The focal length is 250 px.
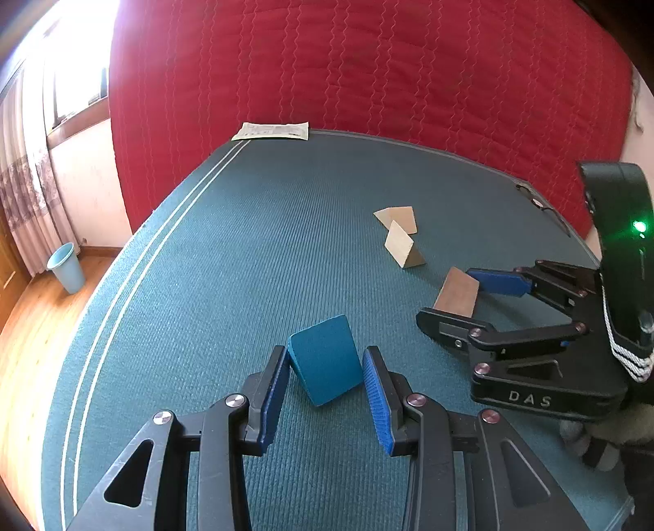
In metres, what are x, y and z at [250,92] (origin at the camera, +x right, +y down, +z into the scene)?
(-0.174, -0.437, 0.421)

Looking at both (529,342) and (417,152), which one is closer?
(529,342)

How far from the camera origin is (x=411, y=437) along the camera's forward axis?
2.56 inches

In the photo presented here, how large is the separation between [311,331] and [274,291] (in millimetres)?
66

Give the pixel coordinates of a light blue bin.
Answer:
[66, 268]

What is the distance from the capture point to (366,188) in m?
0.29

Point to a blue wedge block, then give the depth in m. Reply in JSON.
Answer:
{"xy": [326, 358], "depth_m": 0.113}

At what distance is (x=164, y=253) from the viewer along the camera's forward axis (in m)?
0.18

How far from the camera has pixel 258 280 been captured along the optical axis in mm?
174

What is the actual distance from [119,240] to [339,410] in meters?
1.66

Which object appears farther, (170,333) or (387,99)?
(387,99)

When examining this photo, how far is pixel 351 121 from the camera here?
47.7 cm

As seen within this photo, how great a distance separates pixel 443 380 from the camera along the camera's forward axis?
135 millimetres

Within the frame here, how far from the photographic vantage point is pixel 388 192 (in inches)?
11.43

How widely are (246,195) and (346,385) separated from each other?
22.6 centimetres

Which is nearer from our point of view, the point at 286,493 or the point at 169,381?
the point at 286,493

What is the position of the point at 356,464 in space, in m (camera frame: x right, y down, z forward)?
(0.014, 0.087, 0.100)

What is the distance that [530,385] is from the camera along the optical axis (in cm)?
7.3
